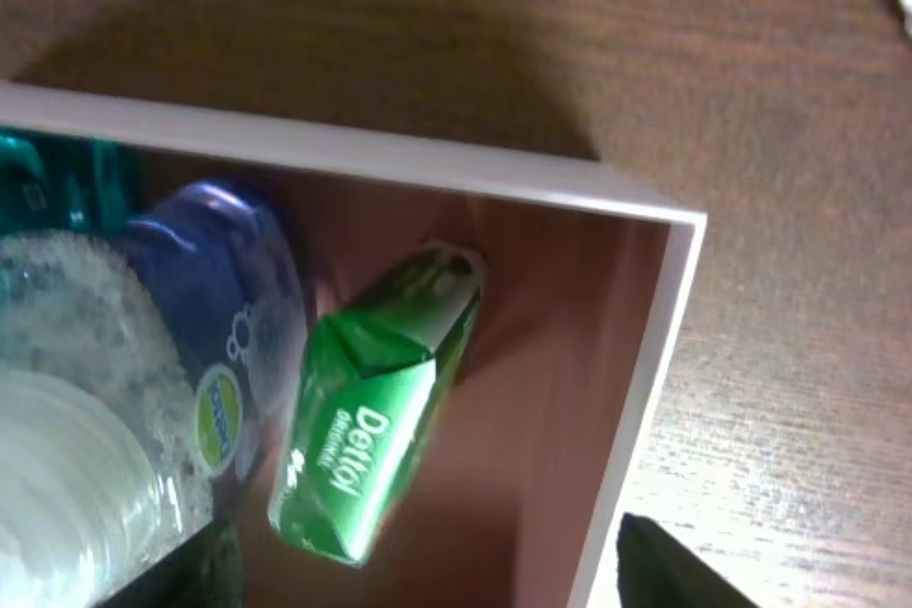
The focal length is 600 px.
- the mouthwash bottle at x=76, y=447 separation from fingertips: 5.5cm
